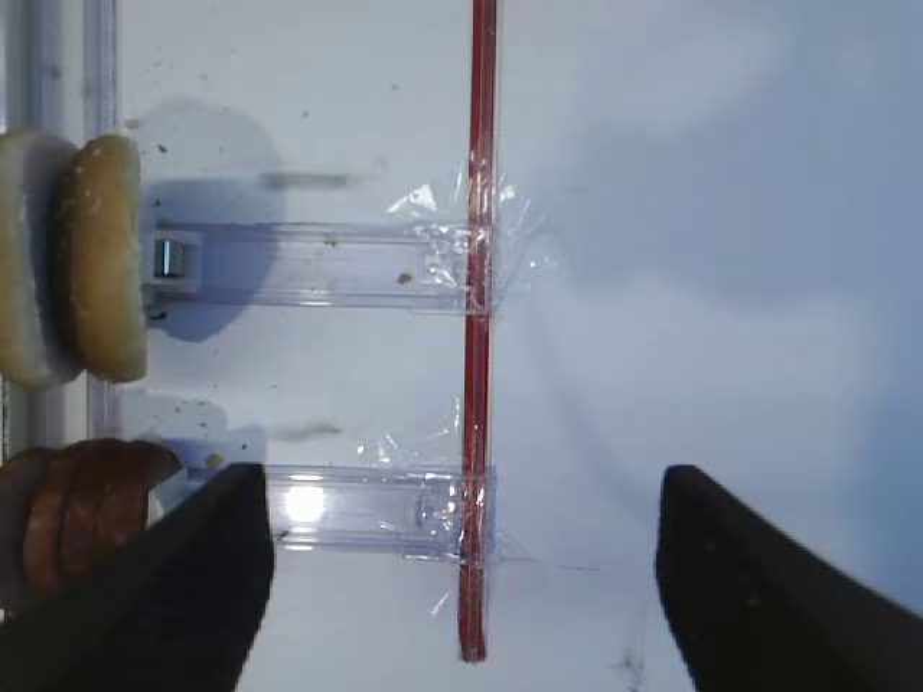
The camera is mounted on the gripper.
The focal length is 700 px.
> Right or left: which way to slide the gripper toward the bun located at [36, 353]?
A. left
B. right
A
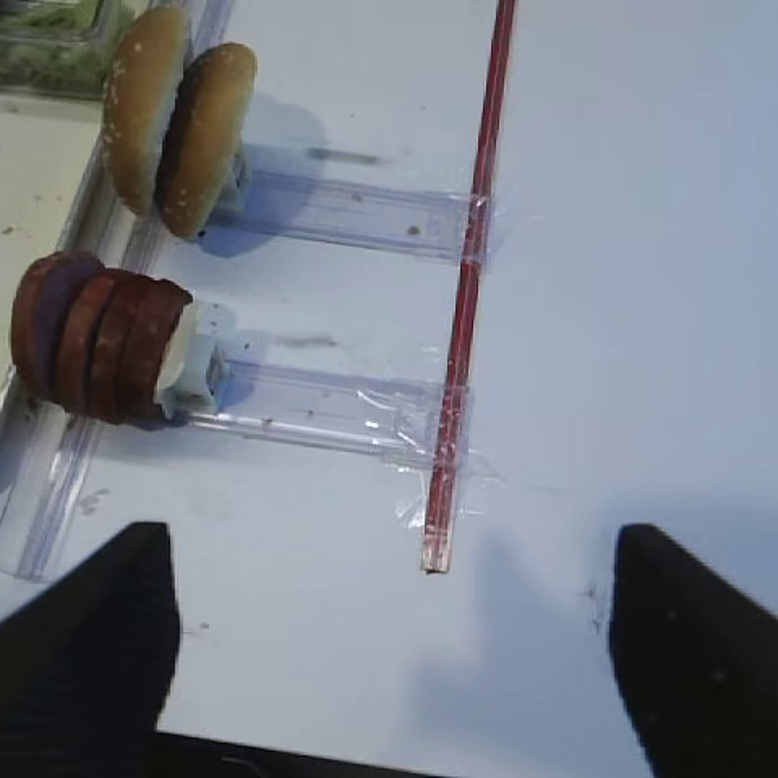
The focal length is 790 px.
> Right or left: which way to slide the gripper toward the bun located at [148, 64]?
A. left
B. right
A
